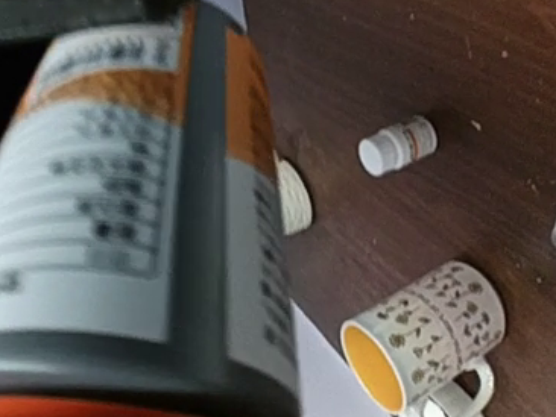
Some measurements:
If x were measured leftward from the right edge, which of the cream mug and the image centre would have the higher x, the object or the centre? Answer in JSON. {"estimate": "the centre"}
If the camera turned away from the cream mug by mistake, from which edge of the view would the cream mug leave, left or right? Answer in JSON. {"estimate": "right"}
